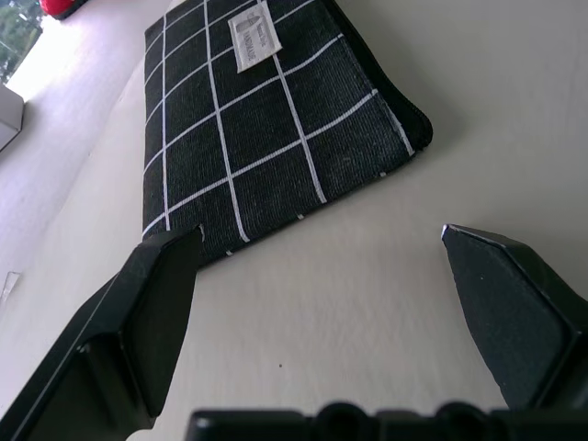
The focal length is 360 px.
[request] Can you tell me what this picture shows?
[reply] A black gripper with its jaws open is over a pale surface, near a folded dark cloth item with a white grid pattern and a white label.
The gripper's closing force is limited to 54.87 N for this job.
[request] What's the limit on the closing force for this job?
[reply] The closing force is limited to 54.87 N.
[request] How far from the camera would you say the spot at pixel column 459, row 274 is in millimeters?
[reply] It's about 91 millimeters away.
[request] Out of the spot at pixel column 491, row 313 and the grid pouch at column 267, row 120, which one is the farther away?
[reply] My answer is the grid pouch at column 267, row 120.
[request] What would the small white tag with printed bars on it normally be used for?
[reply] It is normally used to identify a product, usually by having its barcode scanned.
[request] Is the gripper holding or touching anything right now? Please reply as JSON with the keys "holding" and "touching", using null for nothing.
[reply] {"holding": null, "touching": null}
[request] Tell me the distance from the camera to the spot at pixel column 317, row 227. In millimeters, please.
[reply] Estimated at 136 millimeters.
